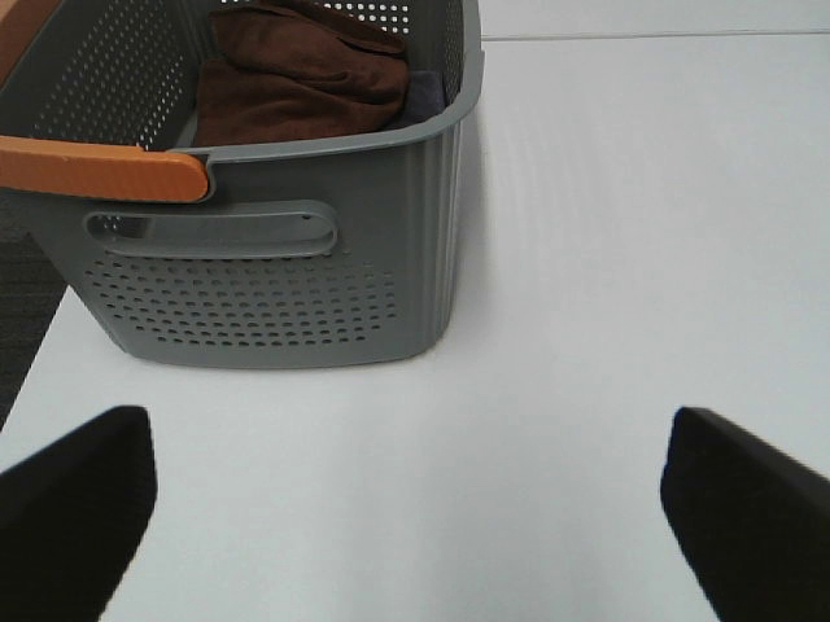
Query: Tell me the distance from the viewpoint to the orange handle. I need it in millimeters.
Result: The range from the camera to the orange handle is 251 mm.
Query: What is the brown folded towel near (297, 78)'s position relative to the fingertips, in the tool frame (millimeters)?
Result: In gripper coordinates, the offset from the fingertips to the brown folded towel is 82 mm left, 44 mm up and 411 mm forward.
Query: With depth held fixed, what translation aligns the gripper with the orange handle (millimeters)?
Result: The alignment correction needed for the orange handle in the gripper's own frame is 117 mm left and 25 mm up.
